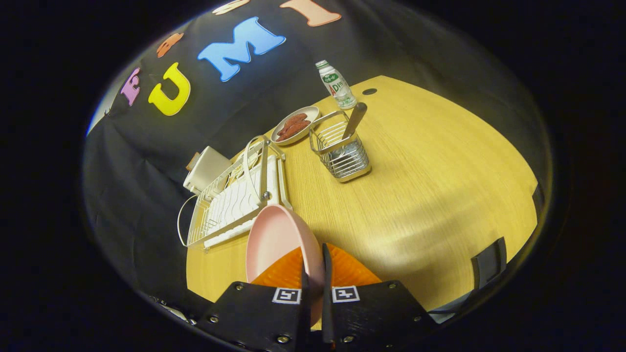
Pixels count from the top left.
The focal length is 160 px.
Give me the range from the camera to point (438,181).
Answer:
Approximately 17.7 cm
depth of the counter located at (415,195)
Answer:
Approximately 18.7 cm
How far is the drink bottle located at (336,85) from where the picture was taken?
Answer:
Approximately 34.7 cm
